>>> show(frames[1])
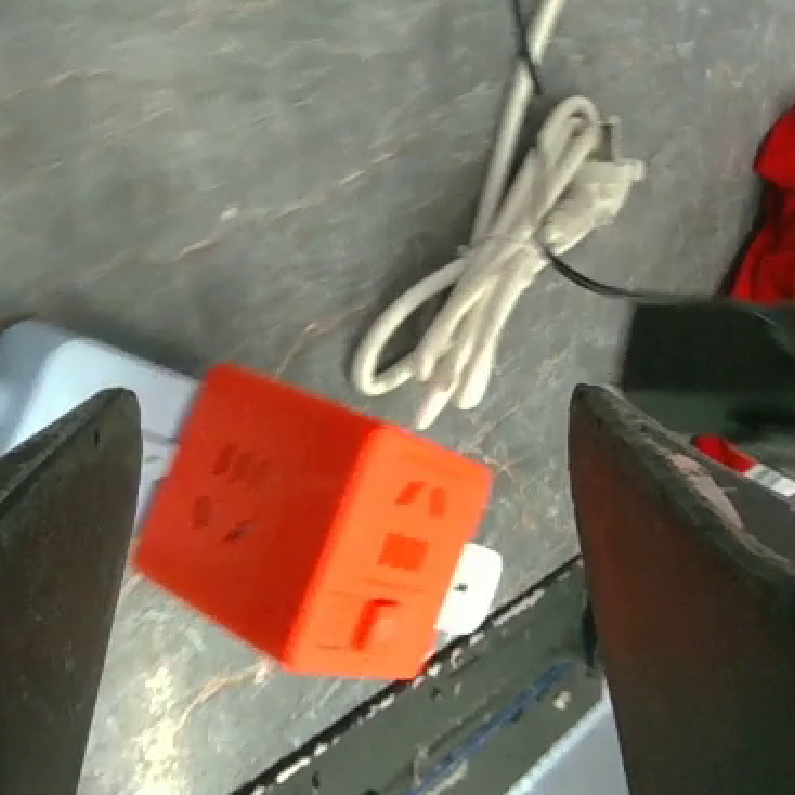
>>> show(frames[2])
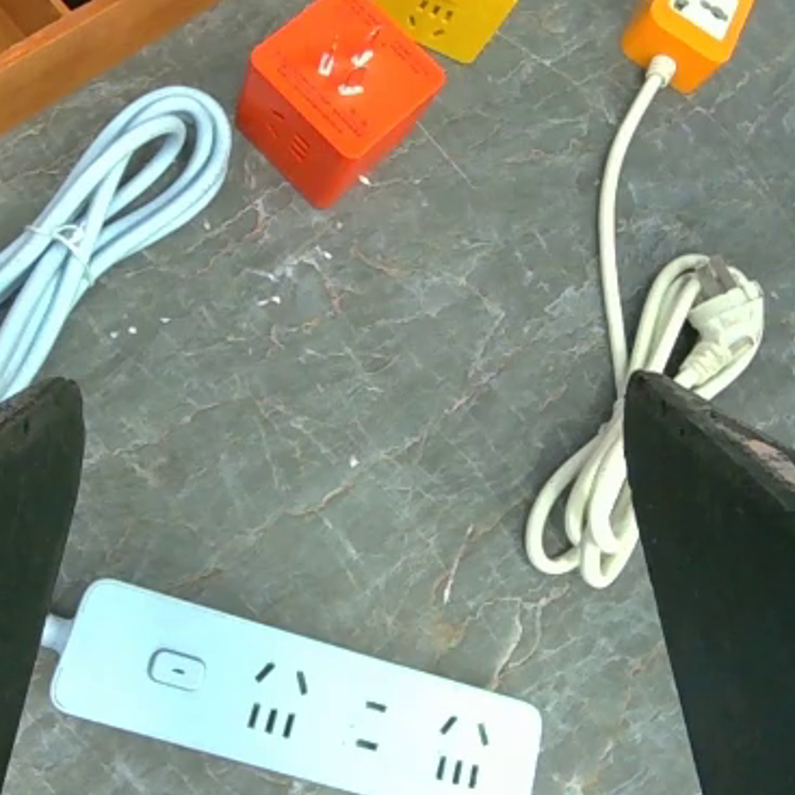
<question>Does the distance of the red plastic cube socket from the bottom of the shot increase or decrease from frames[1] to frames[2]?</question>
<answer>Increase</answer>
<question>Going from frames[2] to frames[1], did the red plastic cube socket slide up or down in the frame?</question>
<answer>Down</answer>
